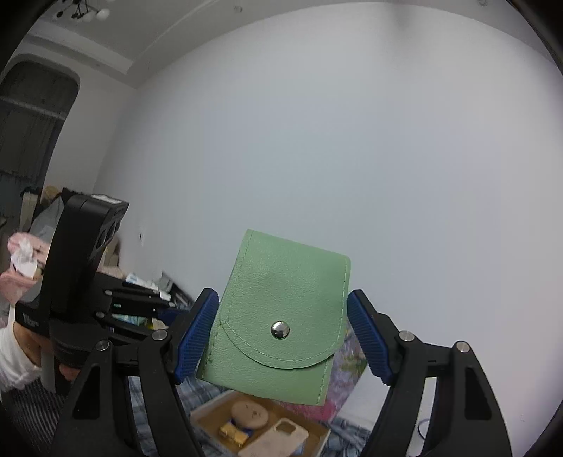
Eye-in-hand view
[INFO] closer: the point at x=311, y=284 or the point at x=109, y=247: The point at x=311, y=284.
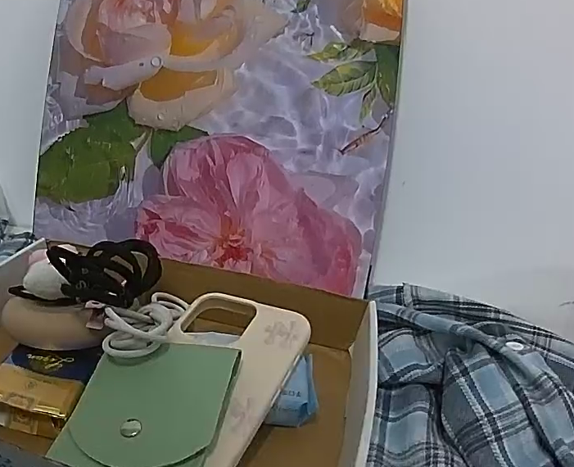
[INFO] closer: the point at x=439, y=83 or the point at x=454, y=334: The point at x=454, y=334.
